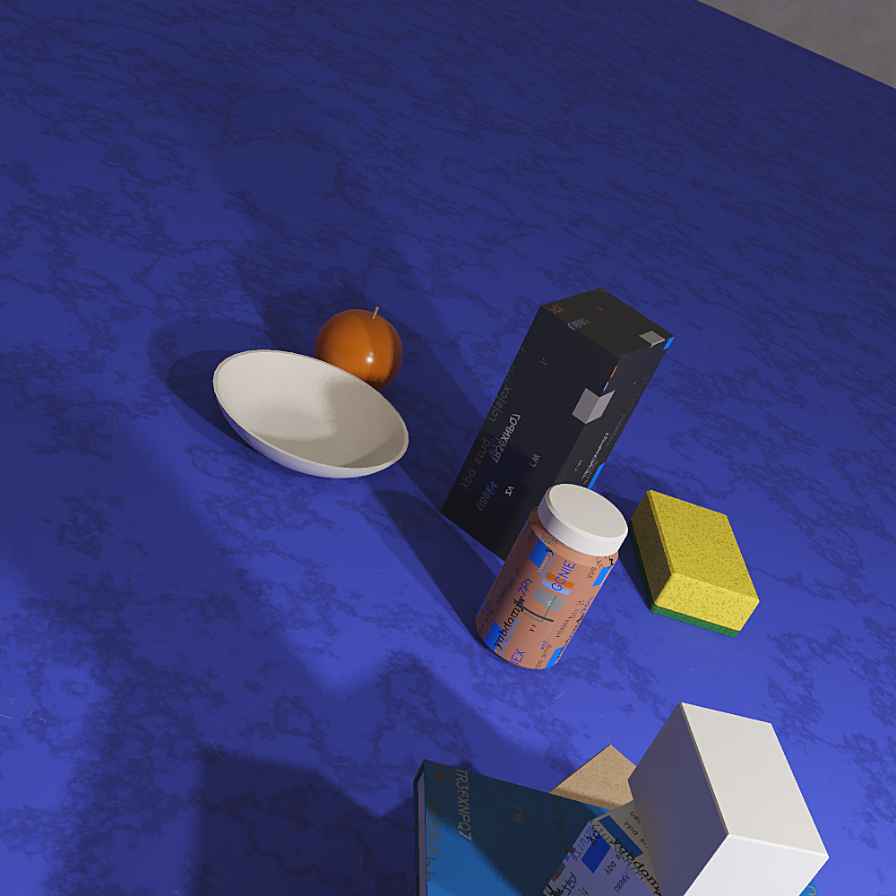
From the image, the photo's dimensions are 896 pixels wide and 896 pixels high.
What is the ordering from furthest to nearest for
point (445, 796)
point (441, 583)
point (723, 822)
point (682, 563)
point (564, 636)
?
point (682, 563) > point (441, 583) > point (564, 636) > point (445, 796) > point (723, 822)

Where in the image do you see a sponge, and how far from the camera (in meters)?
(691, 564), 0.952 meters

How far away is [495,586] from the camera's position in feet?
2.726

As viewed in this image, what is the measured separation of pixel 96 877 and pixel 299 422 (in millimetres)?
440

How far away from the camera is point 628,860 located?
1.722ft

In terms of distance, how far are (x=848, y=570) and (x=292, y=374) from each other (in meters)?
0.510

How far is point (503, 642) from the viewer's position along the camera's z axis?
82.3 cm

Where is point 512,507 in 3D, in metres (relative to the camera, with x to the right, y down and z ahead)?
(0.045, 0.042, 0.915)

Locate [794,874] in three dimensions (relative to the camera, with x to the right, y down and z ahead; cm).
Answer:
(13.2, 16.2, 50.0)

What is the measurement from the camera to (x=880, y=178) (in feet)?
8.609

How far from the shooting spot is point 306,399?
3.256 ft

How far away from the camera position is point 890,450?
1.407 m

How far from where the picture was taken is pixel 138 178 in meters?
1.224

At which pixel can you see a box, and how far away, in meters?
(555,412), 0.878 meters

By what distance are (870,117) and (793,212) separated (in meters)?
1.275

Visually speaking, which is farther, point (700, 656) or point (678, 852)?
point (700, 656)

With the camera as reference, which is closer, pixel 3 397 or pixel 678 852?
pixel 678 852

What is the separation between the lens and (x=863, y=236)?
7.102 ft

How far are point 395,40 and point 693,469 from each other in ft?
3.625
